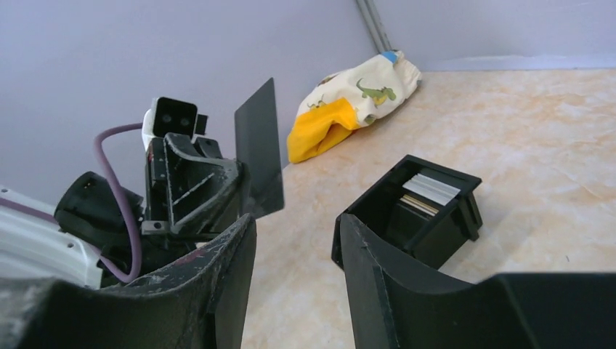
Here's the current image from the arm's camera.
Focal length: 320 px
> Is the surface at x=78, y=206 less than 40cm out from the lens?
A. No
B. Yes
B
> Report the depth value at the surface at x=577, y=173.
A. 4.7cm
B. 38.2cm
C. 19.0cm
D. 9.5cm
B
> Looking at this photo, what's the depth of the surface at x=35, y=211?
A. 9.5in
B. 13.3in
B
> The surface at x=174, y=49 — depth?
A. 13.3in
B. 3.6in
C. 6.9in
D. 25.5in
D
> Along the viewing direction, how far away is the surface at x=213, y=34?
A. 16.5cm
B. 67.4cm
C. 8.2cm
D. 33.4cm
B
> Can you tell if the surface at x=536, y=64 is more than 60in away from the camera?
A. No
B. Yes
A
